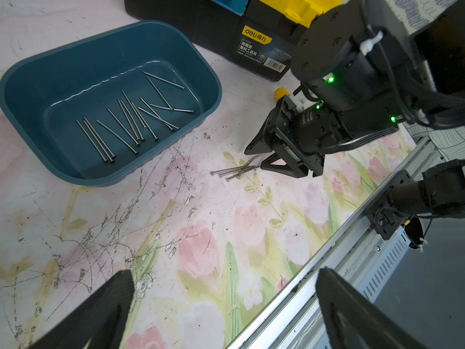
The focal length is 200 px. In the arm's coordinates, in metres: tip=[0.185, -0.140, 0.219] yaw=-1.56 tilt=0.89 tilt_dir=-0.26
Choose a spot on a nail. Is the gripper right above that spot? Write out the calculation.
Nail: pixel (105, 159)
Where the gripper would land: (180, 262)
Gap right in the picture ≈ -0.116 m
Gap up in the picture ≈ 0.127 m
Picture right, in the arm's axes = (cos(yaw), sin(yaw)) = (cos(-1.56), sin(-1.56)) = (0.011, -1.000)
Picture up, in the arm's axes = (-sin(yaw), cos(yaw)) = (1.000, 0.011)
Move = gap right · picture right + gap up · picture up = -0.116 · (0.011, -1.000) + 0.127 · (1.000, 0.011) = (0.126, 0.117) m
New position = tip + move = (0.185, -0.140) + (0.126, 0.117) = (0.311, -0.023) m
Distance to move = √(0.126² + 0.117²) = 0.172 m
Lined up (within 0.02 m)? 0.172 ≥ 0.02, so no
